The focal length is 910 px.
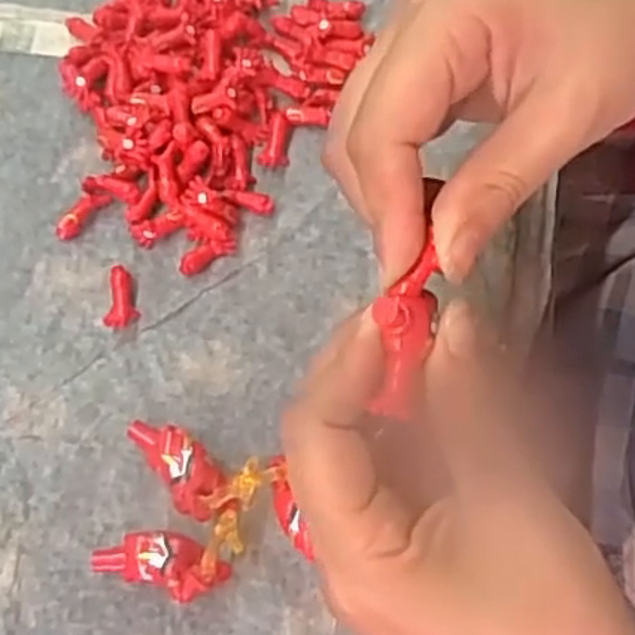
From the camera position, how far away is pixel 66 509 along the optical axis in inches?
11.81

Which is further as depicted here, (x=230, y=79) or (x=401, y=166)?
(x=230, y=79)

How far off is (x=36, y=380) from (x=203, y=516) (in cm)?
7.6

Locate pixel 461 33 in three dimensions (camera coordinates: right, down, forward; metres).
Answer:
(0.034, -0.068, 0.218)

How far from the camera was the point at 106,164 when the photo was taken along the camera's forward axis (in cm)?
33.4

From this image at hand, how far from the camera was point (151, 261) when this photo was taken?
0.325m

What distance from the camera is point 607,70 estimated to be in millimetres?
228

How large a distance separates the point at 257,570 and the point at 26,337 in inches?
4.48

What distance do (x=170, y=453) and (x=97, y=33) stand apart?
164mm

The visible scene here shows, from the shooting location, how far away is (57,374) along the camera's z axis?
1.025 ft

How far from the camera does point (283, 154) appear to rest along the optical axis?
1.107ft

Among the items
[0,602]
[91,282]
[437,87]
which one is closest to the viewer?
[437,87]

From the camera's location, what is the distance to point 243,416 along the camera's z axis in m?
0.313

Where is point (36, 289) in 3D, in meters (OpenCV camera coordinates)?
(-0.101, -0.010, 0.320)

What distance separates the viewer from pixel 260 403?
0.315 m

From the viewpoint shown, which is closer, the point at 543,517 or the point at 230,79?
the point at 543,517

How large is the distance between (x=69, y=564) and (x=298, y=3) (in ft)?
0.753

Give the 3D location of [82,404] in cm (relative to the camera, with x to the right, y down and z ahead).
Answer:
(-8.2, 3.0, 31.0)

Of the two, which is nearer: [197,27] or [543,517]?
[543,517]

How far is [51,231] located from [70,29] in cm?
8.3

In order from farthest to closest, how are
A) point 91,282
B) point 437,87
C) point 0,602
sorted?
point 91,282, point 0,602, point 437,87

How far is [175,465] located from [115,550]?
0.109ft

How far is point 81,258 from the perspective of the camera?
324 millimetres
